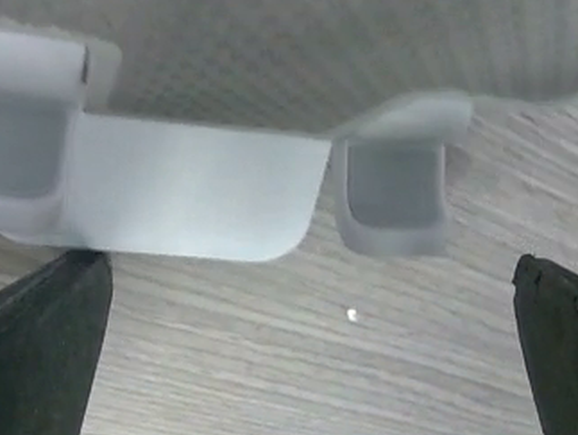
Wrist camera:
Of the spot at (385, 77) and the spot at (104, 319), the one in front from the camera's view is the spot at (385, 77).
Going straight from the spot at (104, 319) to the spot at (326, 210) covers 5 cm.
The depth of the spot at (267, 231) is 15 cm.
